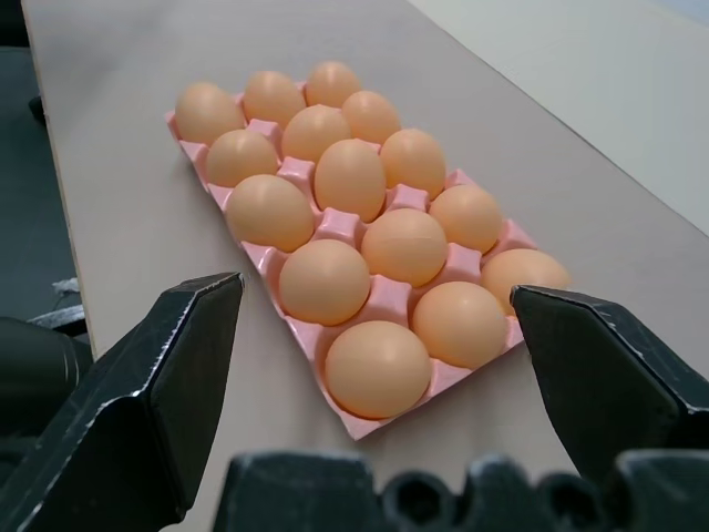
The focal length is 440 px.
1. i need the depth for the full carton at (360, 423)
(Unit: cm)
Approx. 16.4 centimeters
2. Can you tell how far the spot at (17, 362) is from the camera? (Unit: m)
Approx. 0.374 meters
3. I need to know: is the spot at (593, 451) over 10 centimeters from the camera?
No
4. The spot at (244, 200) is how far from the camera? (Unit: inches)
Approx. 8.2 inches
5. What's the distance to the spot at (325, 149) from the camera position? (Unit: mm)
Approx. 246 millimeters
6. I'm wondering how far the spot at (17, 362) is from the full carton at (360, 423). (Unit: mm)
Approx. 360 millimeters
